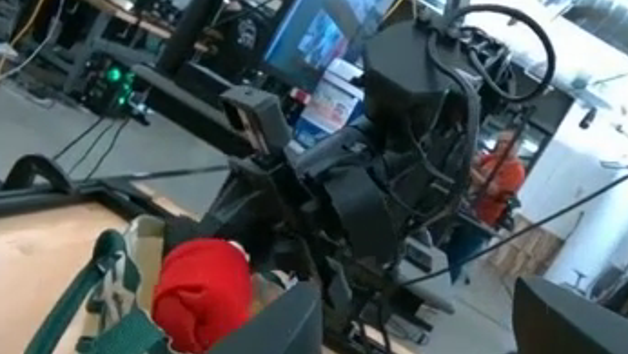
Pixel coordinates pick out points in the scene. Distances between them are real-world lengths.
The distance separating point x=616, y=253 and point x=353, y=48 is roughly 422cm.
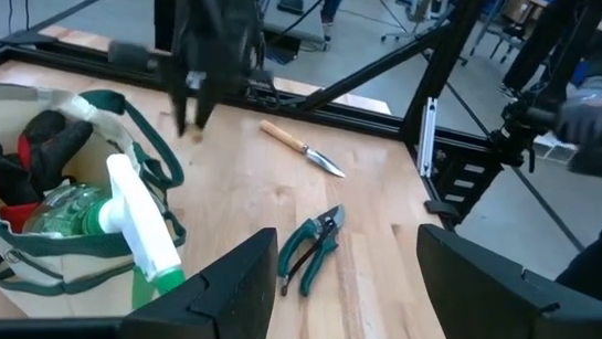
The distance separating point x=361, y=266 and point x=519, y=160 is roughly 53cm.
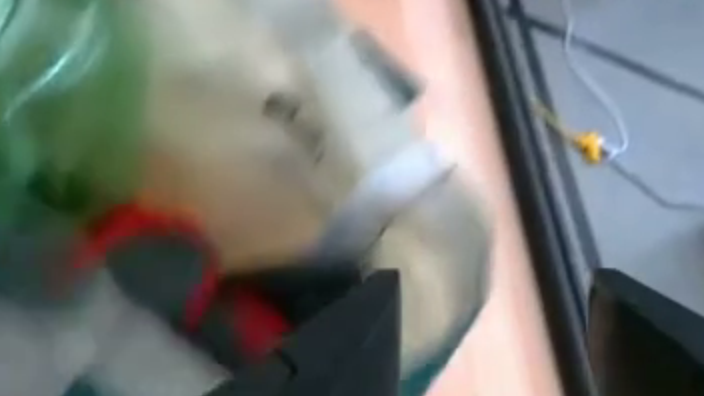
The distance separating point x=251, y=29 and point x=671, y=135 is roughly 257cm.
